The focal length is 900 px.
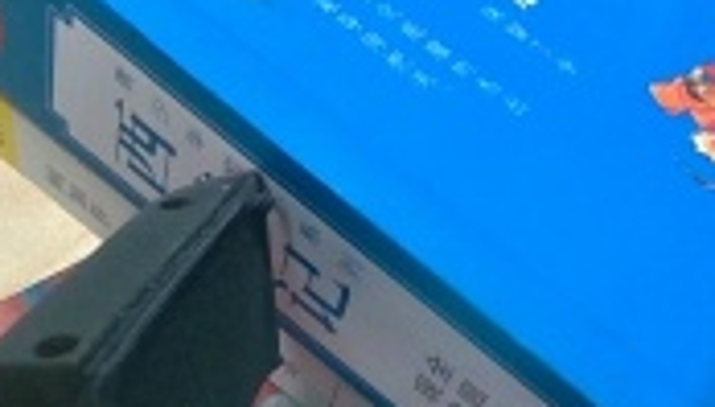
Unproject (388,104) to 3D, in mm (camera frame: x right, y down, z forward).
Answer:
(3, -10, 91)

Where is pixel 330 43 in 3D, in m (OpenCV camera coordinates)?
(-0.002, -0.017, 0.094)

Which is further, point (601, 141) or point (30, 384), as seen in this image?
point (601, 141)

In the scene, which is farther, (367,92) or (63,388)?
(367,92)

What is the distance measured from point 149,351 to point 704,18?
80 millimetres

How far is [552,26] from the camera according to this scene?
0.102 meters

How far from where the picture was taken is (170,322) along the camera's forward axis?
73 mm

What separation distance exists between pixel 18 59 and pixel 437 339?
68 millimetres

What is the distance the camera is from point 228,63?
0.095m

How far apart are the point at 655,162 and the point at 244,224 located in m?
0.043

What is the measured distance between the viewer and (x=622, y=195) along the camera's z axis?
89 mm

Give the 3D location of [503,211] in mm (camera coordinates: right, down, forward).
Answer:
(14, 1, 86)

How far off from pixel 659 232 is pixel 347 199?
0.104ft

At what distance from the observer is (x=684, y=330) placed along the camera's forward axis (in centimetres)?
8.2

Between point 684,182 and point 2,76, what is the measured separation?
8.9 cm

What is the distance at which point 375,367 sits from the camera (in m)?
0.093

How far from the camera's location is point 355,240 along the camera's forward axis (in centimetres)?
8.8

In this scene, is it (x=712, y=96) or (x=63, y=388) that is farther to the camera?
(x=712, y=96)

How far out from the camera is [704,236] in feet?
0.289

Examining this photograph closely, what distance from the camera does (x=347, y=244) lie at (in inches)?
3.41
